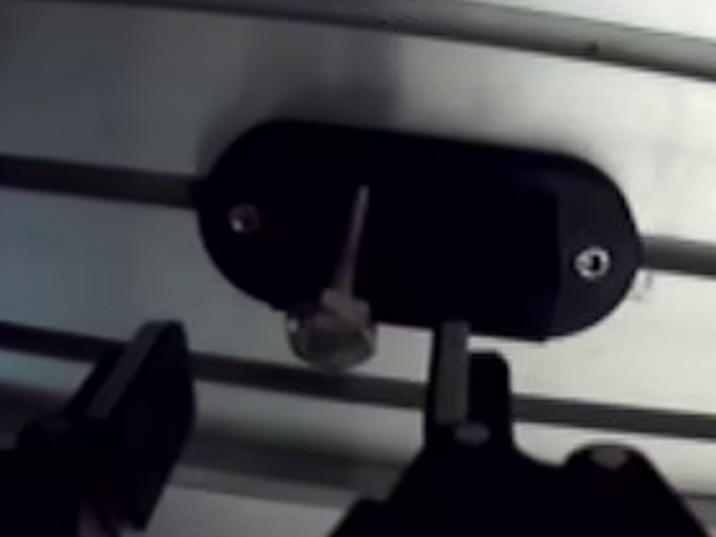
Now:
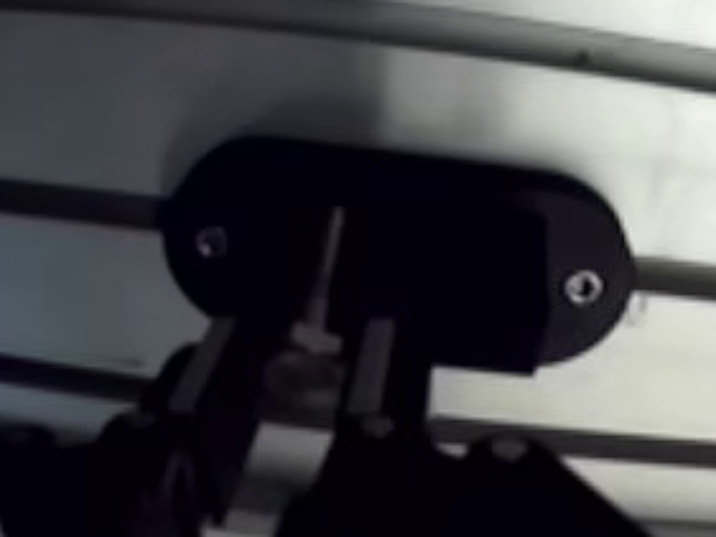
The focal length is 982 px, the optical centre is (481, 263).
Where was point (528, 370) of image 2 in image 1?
[538, 342]
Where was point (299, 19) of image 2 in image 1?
[325, 10]
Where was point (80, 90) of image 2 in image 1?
[117, 76]
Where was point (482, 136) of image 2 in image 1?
[496, 120]
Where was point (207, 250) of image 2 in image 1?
[239, 226]
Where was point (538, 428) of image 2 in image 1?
[550, 402]
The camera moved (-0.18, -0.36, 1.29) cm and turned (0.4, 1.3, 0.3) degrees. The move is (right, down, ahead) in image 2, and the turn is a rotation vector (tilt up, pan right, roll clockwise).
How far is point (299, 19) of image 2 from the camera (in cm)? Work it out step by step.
Same point in image 1: (325, 10)
Lens distortion: too large to triangulate
Depth by eye ≈ 20.1 cm
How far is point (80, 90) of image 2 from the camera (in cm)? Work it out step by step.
Same point in image 1: (117, 76)
Lens distortion: too large to triangulate
Depth by eye ≈ 20.1 cm
